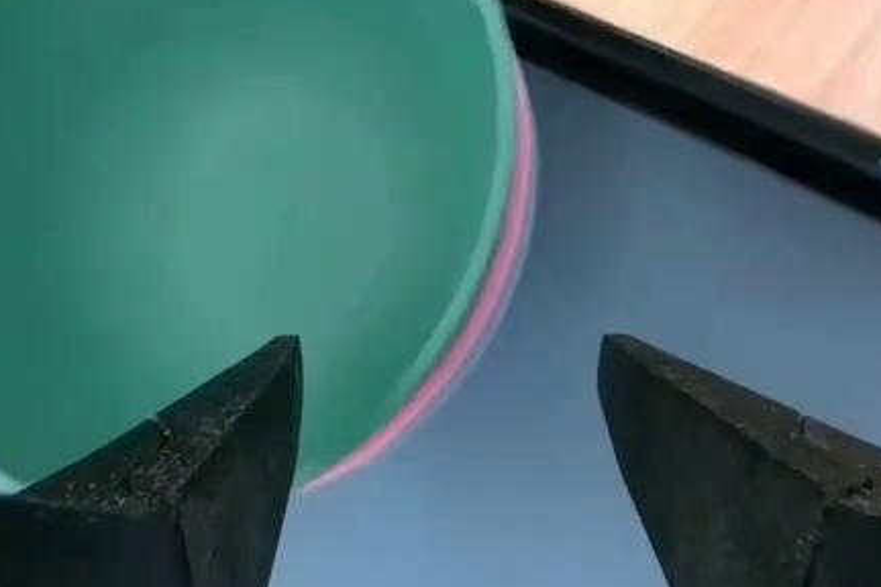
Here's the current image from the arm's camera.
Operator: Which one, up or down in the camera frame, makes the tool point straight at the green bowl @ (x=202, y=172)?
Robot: up
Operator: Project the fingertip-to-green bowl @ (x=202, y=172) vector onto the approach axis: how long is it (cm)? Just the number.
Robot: 8.5
